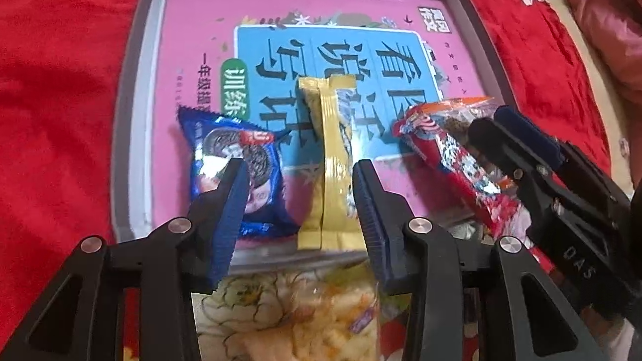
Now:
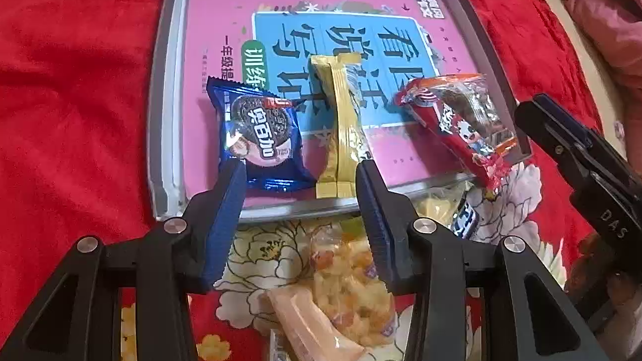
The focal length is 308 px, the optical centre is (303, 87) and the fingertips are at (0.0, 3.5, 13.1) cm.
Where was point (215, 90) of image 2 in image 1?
[187, 123]
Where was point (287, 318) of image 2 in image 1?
out of view
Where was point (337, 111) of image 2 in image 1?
[324, 145]
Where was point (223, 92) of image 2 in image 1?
[196, 125]
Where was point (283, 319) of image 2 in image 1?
out of view
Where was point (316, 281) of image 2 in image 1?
[295, 333]
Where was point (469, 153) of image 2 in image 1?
[472, 193]
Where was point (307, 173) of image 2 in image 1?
[288, 218]
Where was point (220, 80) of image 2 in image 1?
[192, 110]
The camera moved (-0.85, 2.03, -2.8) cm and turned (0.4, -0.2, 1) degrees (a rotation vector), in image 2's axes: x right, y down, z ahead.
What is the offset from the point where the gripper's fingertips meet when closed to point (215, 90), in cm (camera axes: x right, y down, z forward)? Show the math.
In image 1: (187, 123)
Lens distortion: small
Without the rotation = (187, 123) rotated by (-0.4, 0.2, -1) degrees = (189, 127)
Shift in y = 127 - 90 = 37 px
Pixels from centre = 127 - 87 = 40 px
Depth = (focal length · move down - pixels from centre · move ahead) / shift = (308 · 2.03 - 40 · (-2.8)) / 37 = (625.24 - (-112)) / 37 = 737.24 / 37 = 19.9 cm
Right of the camera = (x - centre x) · depth / focal length = (215 - 303) · 19.9 / 308 = -5.7 cm
Down from the camera = (y - centre y) · depth / focal length = (90 - 87) · 19.9 / 308 = 0.2 cm
From the fingertips = (right, down, depth) - fingertips = (-5.7, 0.2, 19.9) - (0.0, 3.5, 13.1) = (-5.7, -3.3, 6.8) cm
Between the fingers? no
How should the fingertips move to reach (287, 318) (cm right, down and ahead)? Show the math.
In image 1: out of view, so can't triangulate
Estimated depth ≈ 13.8 cm
Right of the camera ≈ -0.9 cm
Down from the camera ≈ 13.1 cm
From the fingertips = (right, down, depth) - fingertips = (-0.9, 13.1, 13.8) - (0.0, 3.5, 13.1) = (-0.9, 9.6, 0.7) cm
Between the fingers? no
